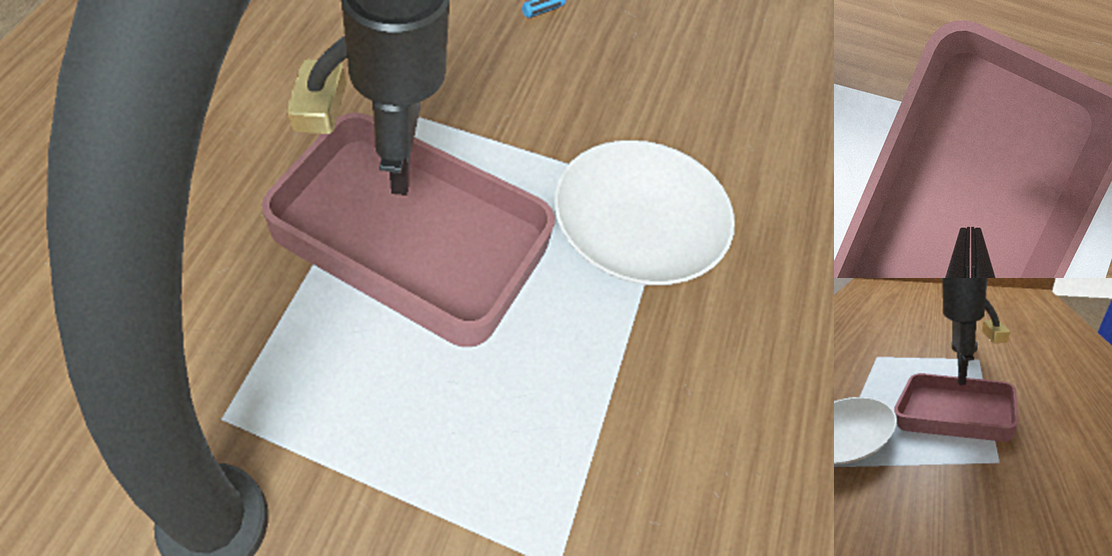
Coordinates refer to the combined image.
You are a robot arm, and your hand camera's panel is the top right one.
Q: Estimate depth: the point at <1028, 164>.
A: The z-distance from the camera to the point at <1028, 164> is 18 cm.
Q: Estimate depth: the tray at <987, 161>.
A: The z-distance from the camera to the tray at <987, 161> is 18 cm.
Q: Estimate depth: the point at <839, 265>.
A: The z-distance from the camera to the point at <839, 265> is 14 cm.
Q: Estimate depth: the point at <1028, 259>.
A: The z-distance from the camera to the point at <1028, 259> is 18 cm.
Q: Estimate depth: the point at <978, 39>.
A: The z-distance from the camera to the point at <978, 39> is 14 cm.
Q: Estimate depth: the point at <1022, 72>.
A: The z-distance from the camera to the point at <1022, 72> is 16 cm.
